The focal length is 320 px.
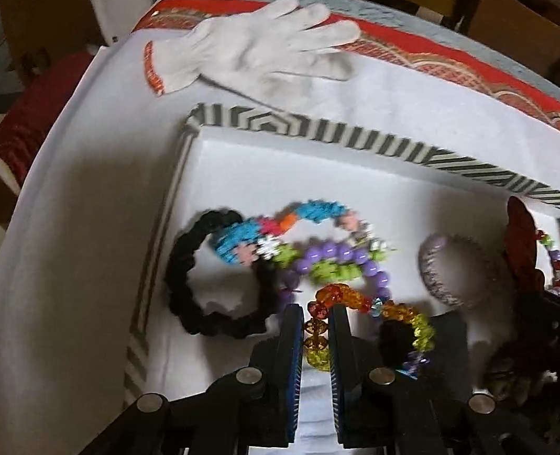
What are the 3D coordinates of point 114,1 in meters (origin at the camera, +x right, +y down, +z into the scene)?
(-0.380, -0.488, 0.507)

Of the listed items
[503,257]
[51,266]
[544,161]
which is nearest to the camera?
[51,266]

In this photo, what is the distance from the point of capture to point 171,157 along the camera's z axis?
199 millimetres

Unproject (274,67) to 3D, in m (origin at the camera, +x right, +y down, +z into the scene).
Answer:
(-0.007, -0.127, 0.235)

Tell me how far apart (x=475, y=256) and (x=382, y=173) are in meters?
0.088

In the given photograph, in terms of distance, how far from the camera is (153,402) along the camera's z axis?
2.77 inches

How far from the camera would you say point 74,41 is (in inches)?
23.92

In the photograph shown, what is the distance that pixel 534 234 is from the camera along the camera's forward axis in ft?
0.567

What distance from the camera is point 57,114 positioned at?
1.928 feet

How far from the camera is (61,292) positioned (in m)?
0.159

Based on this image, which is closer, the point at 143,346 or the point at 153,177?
the point at 143,346

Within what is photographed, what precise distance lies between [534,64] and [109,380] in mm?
1040

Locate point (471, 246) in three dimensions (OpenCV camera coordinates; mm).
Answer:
(132, 13, 195)

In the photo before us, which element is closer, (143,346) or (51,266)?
(143,346)

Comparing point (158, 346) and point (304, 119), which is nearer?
point (158, 346)

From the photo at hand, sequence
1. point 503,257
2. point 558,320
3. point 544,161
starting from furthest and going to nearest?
point 544,161 → point 503,257 → point 558,320

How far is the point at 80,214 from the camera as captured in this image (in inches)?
7.04

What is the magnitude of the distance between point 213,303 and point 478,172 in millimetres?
191

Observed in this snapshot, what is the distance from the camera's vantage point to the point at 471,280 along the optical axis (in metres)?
0.186

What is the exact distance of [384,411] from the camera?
69mm

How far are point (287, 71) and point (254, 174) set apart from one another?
0.101 meters

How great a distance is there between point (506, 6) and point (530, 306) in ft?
2.424

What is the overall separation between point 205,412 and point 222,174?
151 millimetres
